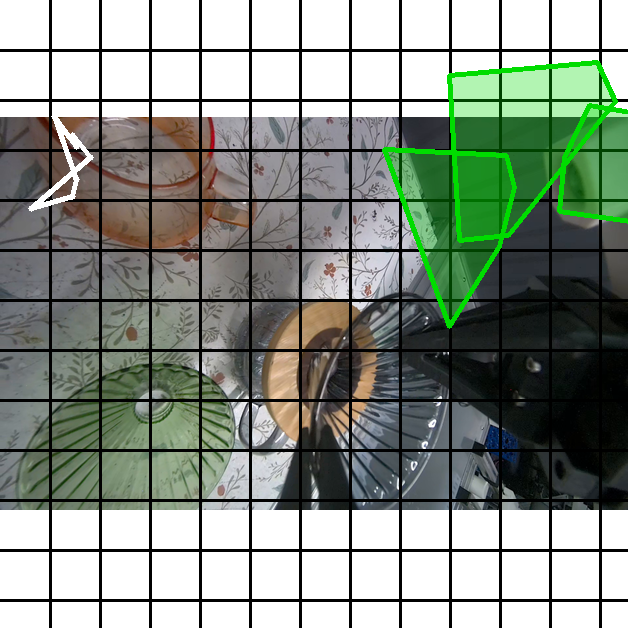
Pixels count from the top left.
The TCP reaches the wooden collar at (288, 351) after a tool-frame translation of 1 centimeter to the left, 0 centimeters up and 6 centimeters forward.
